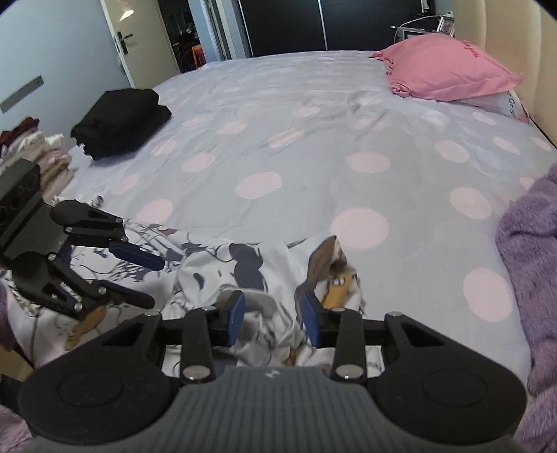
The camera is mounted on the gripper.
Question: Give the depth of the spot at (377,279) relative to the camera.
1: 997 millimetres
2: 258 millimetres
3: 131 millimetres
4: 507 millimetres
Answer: 2

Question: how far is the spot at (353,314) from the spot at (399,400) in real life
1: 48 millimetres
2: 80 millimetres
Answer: 1

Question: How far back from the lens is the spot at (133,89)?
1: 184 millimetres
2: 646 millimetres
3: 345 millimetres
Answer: 2

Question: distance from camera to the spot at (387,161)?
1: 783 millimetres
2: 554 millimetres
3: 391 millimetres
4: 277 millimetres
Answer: 3

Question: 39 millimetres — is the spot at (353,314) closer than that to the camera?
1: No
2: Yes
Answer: 1

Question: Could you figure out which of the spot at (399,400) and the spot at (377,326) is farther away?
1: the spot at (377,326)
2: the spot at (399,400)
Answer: 1

